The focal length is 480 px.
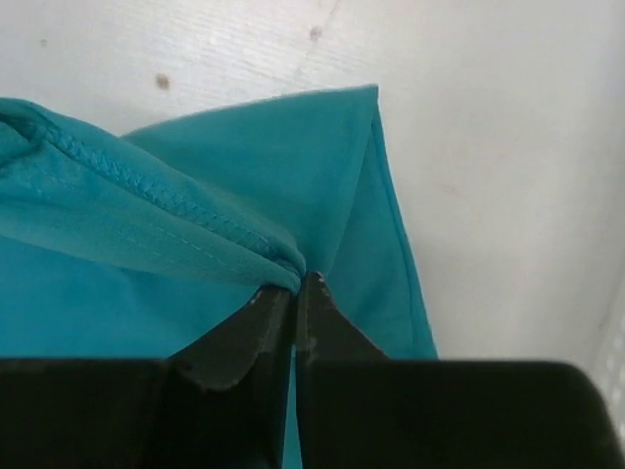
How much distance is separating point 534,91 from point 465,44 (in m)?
0.042

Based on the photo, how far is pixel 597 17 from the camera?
0.741 ft

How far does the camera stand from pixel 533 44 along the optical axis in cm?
22.7

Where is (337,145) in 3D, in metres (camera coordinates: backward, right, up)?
(-0.202, 0.011, 0.038)

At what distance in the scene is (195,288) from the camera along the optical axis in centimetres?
19.8

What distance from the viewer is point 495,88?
0.752ft

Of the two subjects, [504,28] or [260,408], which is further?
[504,28]

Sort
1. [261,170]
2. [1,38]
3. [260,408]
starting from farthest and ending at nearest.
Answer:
[1,38] > [261,170] > [260,408]

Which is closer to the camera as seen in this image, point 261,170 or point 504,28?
point 261,170

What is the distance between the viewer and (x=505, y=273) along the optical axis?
0.241 meters

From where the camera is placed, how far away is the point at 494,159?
9.20 inches

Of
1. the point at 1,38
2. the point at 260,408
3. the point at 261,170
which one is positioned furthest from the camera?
the point at 1,38

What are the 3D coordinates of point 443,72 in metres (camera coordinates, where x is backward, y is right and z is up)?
(-0.227, 0.063, 0.078)

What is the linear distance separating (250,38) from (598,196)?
189mm

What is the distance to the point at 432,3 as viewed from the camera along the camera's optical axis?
0.731 ft

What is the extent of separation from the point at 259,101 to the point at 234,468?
18.5cm

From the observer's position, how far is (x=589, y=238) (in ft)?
0.787

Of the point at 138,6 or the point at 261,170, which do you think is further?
the point at 138,6

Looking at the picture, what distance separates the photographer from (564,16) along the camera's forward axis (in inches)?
8.90

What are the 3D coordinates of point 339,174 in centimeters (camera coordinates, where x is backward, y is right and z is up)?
(-20.1, 1.1, 2.5)

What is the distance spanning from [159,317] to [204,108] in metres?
0.098

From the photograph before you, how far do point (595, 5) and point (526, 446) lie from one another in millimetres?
262

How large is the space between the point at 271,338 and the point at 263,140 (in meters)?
0.113
